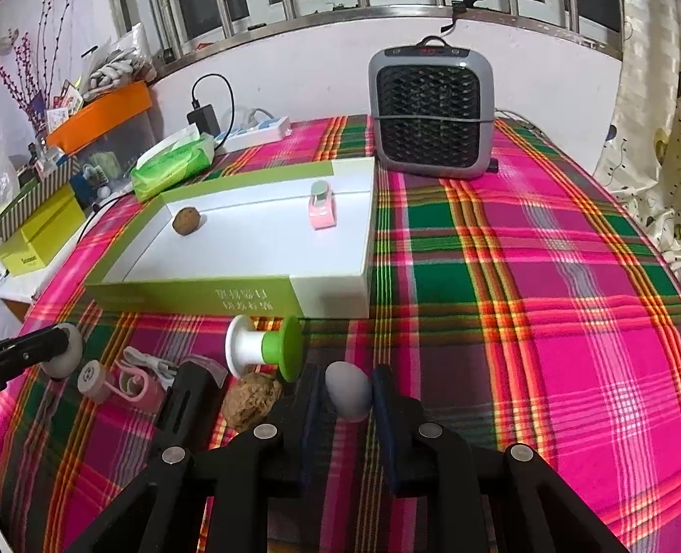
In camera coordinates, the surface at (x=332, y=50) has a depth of 45 centimetres.
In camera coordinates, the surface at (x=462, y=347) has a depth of 15 centimetres.
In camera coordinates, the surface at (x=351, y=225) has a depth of 24 centimetres.
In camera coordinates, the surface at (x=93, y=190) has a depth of 52 centimetres.
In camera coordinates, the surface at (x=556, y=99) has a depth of 41 centimetres.
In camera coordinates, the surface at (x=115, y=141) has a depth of 47 centimetres.
